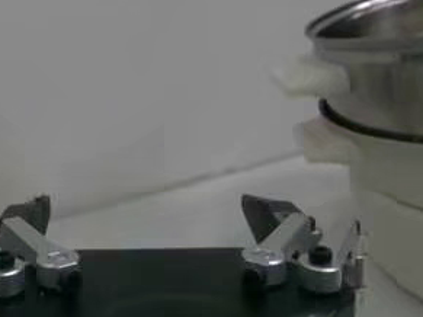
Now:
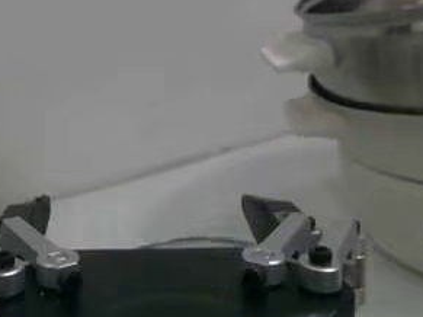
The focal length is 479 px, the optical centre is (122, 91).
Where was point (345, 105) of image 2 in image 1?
[358, 131]
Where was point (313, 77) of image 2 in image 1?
[324, 102]
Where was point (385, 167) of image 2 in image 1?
[400, 197]
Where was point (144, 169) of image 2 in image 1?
[146, 188]
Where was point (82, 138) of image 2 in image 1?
[83, 156]
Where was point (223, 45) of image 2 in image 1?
[227, 64]
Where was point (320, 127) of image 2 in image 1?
[331, 153]
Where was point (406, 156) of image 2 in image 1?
[422, 186]
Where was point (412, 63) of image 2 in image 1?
out of view
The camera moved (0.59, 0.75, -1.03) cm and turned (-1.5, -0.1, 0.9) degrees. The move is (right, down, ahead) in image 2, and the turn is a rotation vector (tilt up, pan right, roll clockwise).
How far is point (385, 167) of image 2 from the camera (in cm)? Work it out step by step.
In image 1: (400, 197)
Lens distortion: small
Without the rotation = (400, 197) rotated by (1.5, 0.1, -0.9) degrees = (401, 180)
Parallax in x = 401 − 385 = 16 px
Pixels from centre = 401 − 122 = 279 px
Depth = (focal length × move right − pixels from centre × move ahead) ÷ parallax = (479 × 0.59 − 279 × (-1.03)) ÷ 16 = (282.61 − (-287.37)) ÷ 16 = 569.98 ÷ 16 = 35.6 cm
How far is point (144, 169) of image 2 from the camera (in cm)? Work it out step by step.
In image 1: (146, 188)
Lens distortion: small
Without the rotation = (146, 188) rotated by (1.5, 0.1, -0.9) degrees = (148, 175)
Parallax in y = 175 − 169 = 6 px, too small to triangulate
Depth ≈ 75.5 cm
